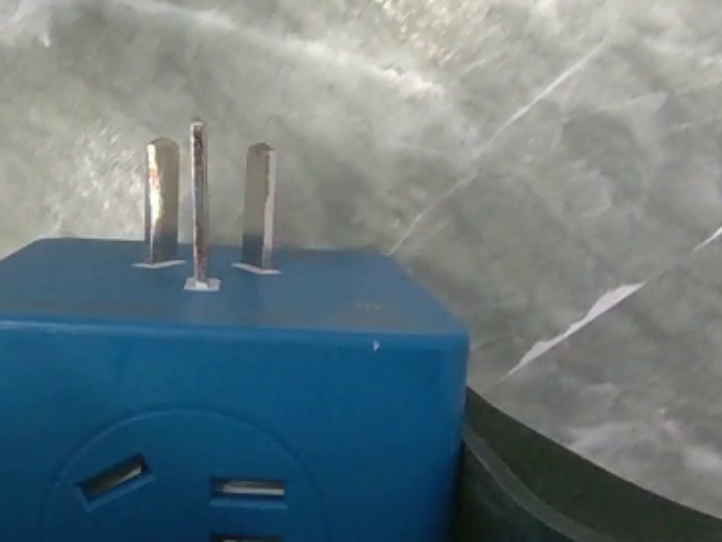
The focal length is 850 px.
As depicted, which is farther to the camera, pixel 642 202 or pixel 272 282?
pixel 642 202

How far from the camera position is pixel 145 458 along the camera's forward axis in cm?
8.8

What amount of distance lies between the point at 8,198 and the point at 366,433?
113 millimetres

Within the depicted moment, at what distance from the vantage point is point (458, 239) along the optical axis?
0.157 m

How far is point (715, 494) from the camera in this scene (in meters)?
0.159

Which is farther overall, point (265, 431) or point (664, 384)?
point (664, 384)

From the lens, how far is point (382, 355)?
0.297ft

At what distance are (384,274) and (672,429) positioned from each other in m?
0.065

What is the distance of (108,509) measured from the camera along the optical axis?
89mm

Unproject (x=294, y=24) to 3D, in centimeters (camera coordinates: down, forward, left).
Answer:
(-4.5, 15.4, 1.3)

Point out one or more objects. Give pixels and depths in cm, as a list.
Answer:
- marble table (605, 79): 14.8 cm
- blue cube plug (177, 333): 8.7 cm

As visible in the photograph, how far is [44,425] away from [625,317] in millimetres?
105

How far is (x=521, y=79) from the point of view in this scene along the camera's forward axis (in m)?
0.150

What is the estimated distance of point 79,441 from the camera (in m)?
0.087

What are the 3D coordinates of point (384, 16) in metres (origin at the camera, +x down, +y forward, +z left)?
(-0.045, 0.152, -0.004)

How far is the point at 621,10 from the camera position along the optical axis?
0.479 ft

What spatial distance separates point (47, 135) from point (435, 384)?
0.361ft

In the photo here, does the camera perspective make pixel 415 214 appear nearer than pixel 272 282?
No
